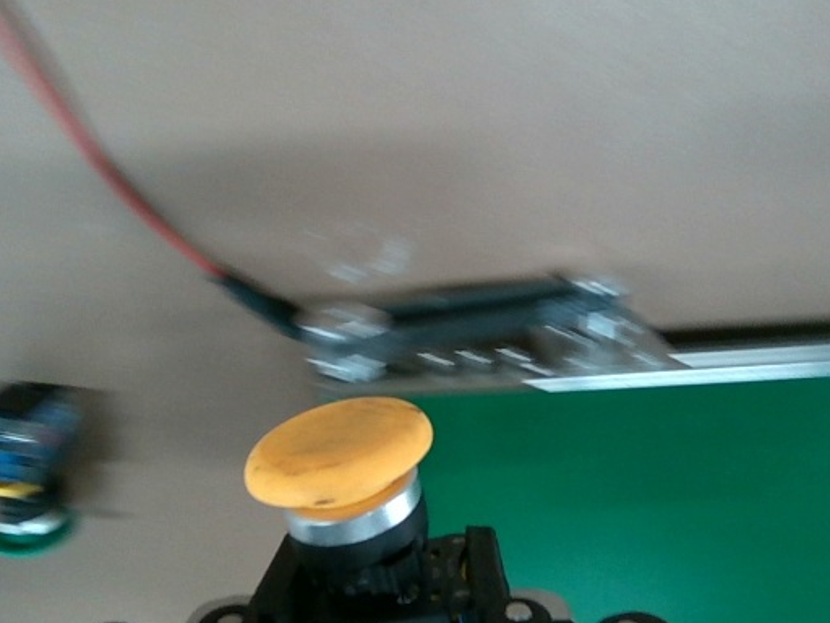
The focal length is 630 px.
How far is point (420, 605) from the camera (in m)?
0.129
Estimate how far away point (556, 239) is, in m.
0.278
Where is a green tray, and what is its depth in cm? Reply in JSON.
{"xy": [765, 515], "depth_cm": 24.9}
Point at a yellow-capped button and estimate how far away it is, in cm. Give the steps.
Pixel: (339, 453)
Endpoints: (249, 488), (430, 427)
Apparent size = √((430 − 249)² + (488 − 427)²) = 191 px
True size ≈ 4.0 cm
Depth = focal length × true size ÷ apparent size = 630 × 4.0 ÷ 191 = 13.2 cm
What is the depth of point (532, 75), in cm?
25.3
